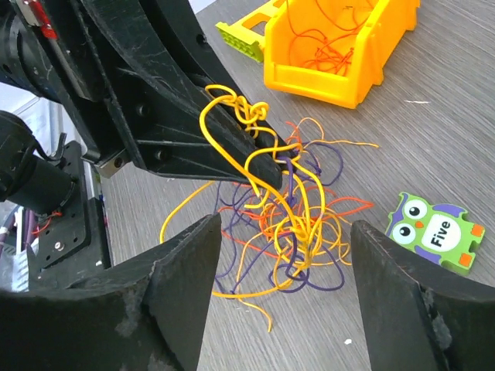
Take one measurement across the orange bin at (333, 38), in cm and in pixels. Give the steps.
Real span ≈ 13.7 cm
Opposite edges: (264, 54), (390, 54)
Span in pixels = 390 - 264 = 126 px
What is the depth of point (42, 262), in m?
0.40
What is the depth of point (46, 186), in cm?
40.9
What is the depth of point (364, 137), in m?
0.34
